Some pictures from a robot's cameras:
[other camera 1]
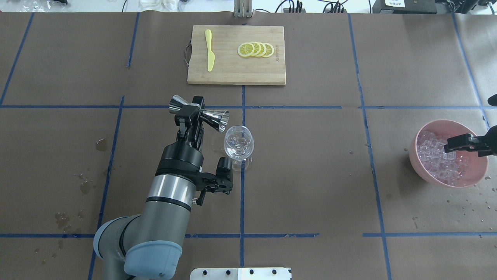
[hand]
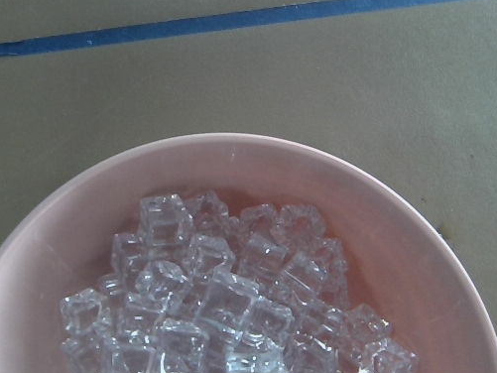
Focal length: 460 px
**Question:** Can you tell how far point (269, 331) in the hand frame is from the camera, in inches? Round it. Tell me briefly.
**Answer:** Roughly 9 inches from the viewpoint.

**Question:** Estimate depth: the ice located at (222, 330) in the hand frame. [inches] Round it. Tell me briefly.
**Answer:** 9 inches.

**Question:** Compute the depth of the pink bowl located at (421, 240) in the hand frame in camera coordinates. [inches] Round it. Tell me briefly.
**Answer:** 7 inches or so.

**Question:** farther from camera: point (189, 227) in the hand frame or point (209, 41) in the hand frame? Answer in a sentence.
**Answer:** I think point (209, 41) in the hand frame.

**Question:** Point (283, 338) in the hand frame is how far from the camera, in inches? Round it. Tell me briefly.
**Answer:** 9 inches from the camera.

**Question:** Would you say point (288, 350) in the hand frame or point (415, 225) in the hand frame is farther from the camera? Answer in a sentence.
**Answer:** The more distant is point (288, 350) in the hand frame.

